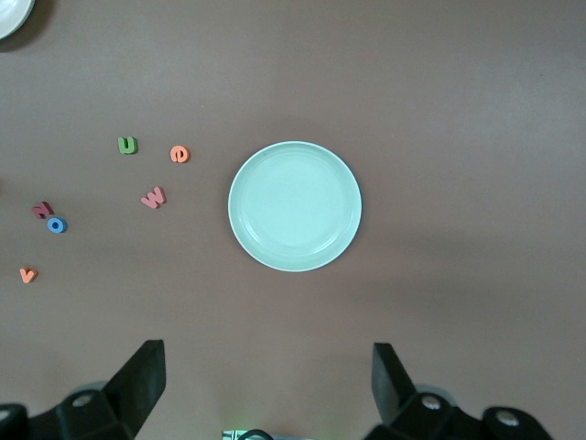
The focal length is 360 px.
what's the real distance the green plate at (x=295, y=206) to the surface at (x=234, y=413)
405 millimetres

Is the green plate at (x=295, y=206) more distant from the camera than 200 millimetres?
Yes

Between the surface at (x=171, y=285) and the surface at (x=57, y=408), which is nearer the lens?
The surface at (x=57, y=408)

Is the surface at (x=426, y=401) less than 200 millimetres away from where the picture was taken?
Yes

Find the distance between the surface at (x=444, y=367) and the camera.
612 millimetres

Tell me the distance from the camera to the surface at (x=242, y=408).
644 millimetres

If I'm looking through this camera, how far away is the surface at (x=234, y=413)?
648 millimetres

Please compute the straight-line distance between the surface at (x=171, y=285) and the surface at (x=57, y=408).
510 millimetres

